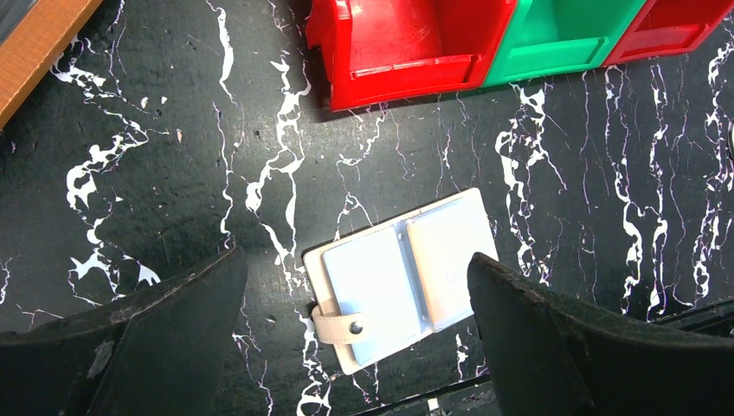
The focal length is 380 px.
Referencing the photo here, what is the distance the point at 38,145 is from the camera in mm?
226

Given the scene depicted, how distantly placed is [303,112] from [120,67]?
0.119m

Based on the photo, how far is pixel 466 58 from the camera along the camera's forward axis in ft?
0.855

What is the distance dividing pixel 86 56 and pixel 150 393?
237mm

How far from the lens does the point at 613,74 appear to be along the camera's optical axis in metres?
0.364

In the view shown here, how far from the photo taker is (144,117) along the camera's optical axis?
0.796 feet

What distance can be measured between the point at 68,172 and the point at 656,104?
521 millimetres

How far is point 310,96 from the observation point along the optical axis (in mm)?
275

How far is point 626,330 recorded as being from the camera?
2.83 inches

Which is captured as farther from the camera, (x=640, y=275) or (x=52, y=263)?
(x=640, y=275)

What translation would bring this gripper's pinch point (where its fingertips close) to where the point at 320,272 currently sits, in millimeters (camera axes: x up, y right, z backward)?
(-28, -27, -131)

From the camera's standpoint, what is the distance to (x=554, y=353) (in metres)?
0.082

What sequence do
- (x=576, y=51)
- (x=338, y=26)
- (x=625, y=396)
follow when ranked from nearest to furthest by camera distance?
1. (x=625, y=396)
2. (x=338, y=26)
3. (x=576, y=51)

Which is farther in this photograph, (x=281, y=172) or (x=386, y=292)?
(x=386, y=292)

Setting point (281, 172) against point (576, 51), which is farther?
point (576, 51)

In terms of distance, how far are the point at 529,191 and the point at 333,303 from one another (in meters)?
0.204

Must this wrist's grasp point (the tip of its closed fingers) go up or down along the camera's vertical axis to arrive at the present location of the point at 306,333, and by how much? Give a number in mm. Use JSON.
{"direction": "down", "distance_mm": 75}

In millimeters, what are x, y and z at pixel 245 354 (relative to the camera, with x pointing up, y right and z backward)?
(-104, -84, -272)

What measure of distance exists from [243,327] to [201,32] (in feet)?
0.677

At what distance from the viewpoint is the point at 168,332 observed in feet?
0.293

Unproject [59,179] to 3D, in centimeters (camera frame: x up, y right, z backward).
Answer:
(2.0, -18.8, -23.0)

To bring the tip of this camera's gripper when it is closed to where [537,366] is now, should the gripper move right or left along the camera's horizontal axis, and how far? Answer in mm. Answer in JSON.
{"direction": "right", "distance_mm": 45}

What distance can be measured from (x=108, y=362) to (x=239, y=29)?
0.246 meters

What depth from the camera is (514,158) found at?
1.094ft

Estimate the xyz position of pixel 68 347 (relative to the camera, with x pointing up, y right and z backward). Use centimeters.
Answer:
(-2.2, -4.7, -5.9)

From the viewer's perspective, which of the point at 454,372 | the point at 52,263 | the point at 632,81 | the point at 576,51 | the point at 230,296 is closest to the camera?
the point at 230,296

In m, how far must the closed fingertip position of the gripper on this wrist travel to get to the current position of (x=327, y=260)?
0.128
